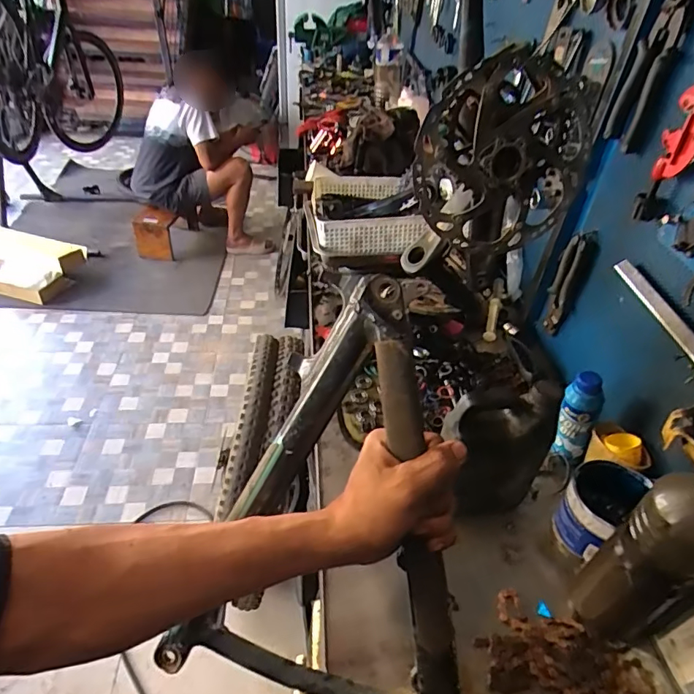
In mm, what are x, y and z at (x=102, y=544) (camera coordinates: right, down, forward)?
(-171, 138, 344)

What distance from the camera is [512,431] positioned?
572 mm

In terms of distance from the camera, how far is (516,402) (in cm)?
56.2

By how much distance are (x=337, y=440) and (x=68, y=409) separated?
1451 millimetres

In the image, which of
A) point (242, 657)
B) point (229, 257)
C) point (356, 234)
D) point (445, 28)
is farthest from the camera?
point (229, 257)

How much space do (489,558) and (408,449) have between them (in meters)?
0.331

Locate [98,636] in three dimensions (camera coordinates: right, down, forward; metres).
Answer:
(-0.164, 0.191, 0.325)

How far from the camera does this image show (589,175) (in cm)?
73.8

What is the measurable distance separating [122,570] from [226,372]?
1.676 metres

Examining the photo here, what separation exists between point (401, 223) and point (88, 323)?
67.59 inches

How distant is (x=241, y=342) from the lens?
2146 millimetres

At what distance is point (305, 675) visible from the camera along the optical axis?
464mm

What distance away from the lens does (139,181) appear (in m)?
2.449

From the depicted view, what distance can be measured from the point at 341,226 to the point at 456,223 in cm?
43.6

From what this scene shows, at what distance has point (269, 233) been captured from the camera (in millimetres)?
2831

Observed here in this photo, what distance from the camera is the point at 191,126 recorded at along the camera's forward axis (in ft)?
6.821

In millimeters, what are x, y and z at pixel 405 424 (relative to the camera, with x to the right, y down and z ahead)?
(44, 59, 377)

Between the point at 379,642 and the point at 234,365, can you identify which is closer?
the point at 379,642

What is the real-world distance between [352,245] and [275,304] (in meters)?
1.399

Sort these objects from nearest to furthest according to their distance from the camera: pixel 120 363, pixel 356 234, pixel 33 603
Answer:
1. pixel 33 603
2. pixel 356 234
3. pixel 120 363

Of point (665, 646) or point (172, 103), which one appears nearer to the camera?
point (665, 646)

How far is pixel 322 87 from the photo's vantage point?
221.6cm

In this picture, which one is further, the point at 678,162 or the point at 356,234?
the point at 356,234
